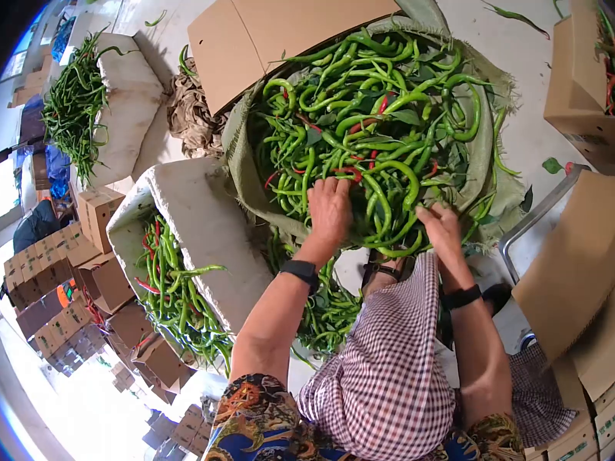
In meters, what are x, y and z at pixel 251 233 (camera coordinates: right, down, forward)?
(-0.151, 0.007, 0.627)

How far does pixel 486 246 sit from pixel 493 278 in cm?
13.8

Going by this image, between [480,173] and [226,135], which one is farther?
[226,135]

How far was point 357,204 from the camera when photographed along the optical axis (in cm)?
46.0

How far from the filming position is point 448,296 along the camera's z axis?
12.40 inches

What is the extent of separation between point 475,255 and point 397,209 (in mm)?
259

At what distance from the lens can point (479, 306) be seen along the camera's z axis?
259 millimetres

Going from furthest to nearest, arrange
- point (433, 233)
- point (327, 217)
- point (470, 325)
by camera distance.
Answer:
point (327, 217) → point (433, 233) → point (470, 325)

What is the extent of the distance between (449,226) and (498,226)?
0.231 meters

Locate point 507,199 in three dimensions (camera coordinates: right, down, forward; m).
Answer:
(0.432, -0.071, 0.371)

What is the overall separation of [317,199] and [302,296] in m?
0.175

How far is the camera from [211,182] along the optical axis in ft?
1.795

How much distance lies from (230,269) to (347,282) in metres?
0.304

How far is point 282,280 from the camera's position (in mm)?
358

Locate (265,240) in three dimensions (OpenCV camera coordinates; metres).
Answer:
(-0.120, 0.028, 0.658)

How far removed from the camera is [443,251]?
313mm

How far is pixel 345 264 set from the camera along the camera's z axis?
607mm

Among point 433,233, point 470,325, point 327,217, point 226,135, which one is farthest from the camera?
point 226,135

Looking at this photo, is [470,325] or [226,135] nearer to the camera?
[470,325]

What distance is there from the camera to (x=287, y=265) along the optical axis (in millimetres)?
389

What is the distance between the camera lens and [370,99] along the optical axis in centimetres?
39.1

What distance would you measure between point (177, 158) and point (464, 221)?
82.9 cm
